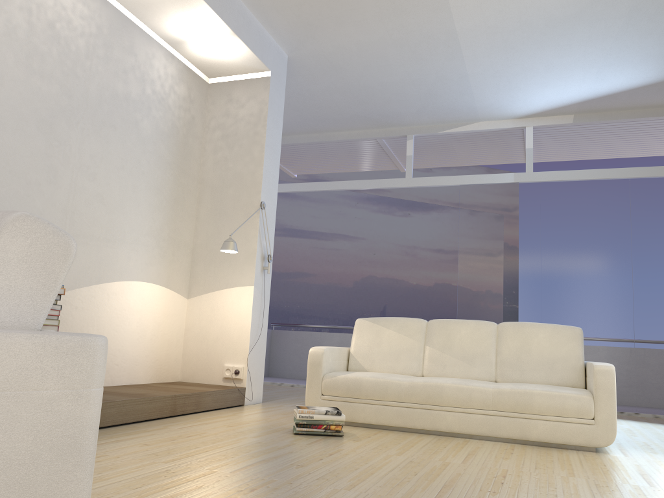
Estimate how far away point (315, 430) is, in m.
3.842
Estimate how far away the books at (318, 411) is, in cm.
387.2
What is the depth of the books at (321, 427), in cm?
385.6
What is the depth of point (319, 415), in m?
3.848
